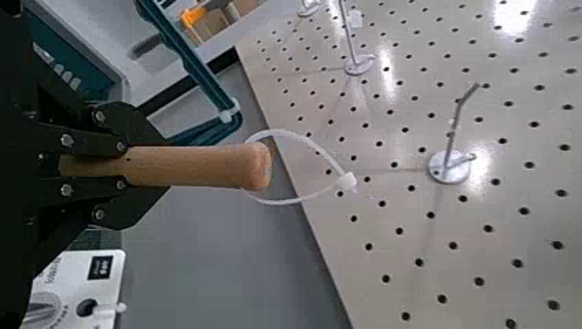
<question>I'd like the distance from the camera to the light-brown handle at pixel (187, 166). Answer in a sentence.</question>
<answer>The light-brown handle at pixel (187, 166) appears at a camera distance of 0.108 meters.</answer>
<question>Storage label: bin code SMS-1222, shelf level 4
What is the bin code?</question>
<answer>The bin code is SMS-1222.</answer>
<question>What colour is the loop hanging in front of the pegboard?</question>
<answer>The loop is white.</answer>
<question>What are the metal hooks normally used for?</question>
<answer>They are normally used for hanging up tools or other items.</answer>
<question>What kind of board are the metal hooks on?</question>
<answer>A perforated pegboard</answer>
